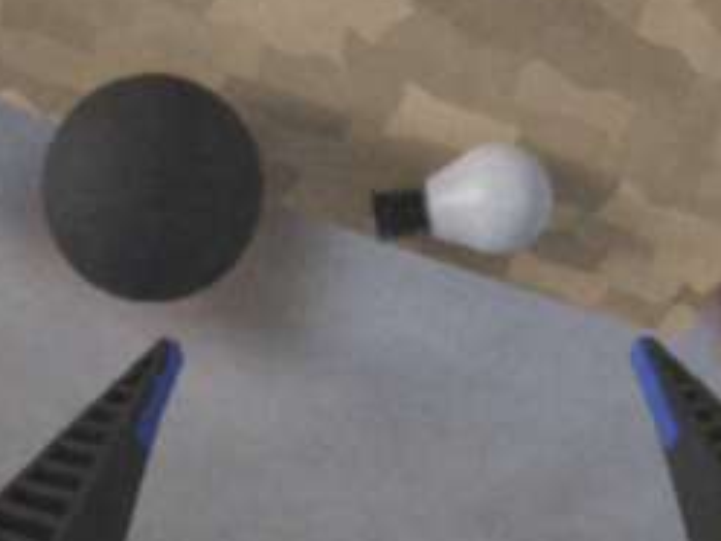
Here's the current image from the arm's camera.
[request] camera to the ball at (x=152, y=187) distance pls
Use cm. Leave out the unit.
[reply] 7.8
[request] How far from the camera would you say pixel (x=696, y=266) is in cm? Leave out the unit.
[reply] 13.2
[request] What depth does the camera see the bulb at (x=469, y=202) at in cm? Leave out the unit.
[reply] 10.0
[request] Guess how far pixel (x=658, y=155) is from the lens. Use cm. Leave out the unit.
[reply] 11.2
[request] How far back from the lens is pixel (x=315, y=251) in cm? Leave out the unit.
[reply] 13.3
[request] Measured from the camera, is pixel (x=324, y=50) farther than pixel (x=39, y=443)? Write 1 for yes and 0 for no.
[reply] 0
[request] Please tell me the depth of pixel (x=710, y=47) as seen from the camera. Use cm. Leave out the unit.
[reply] 9.6
[request] Estimate depth: pixel (x=24, y=62). Use cm. Leave out the unit.
[reply] 10.3
